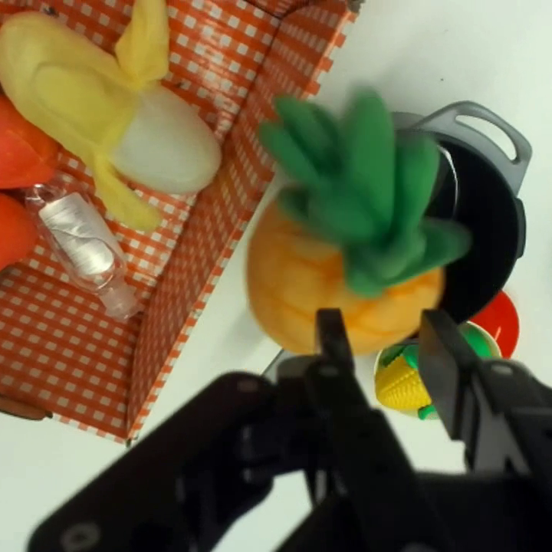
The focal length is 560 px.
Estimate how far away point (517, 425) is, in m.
0.100
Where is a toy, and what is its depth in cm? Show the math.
Location: (4, 152)
Edges: (0, 187), (11, 103)
Size in the image = sqrt((11 - 0)^2 + (187 - 103)^2) = 85 px
Actual size: about 4.6 cm
Distance = focal length * actual size / size in the image = 560 * 4.6 / 85 = 30.3 cm
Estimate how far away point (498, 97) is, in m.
0.331
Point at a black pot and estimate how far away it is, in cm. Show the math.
Location: (481, 177)
Edges: (456, 104), (499, 289)
Size in the image = sqrt((499 - 456)^2 + (289 - 104)^2) = 190 px
Actual size: about 9.7 cm
Distance = focal length * actual size / size in the image = 560 * 9.7 / 190 = 28.6 cm
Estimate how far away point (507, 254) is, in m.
0.287
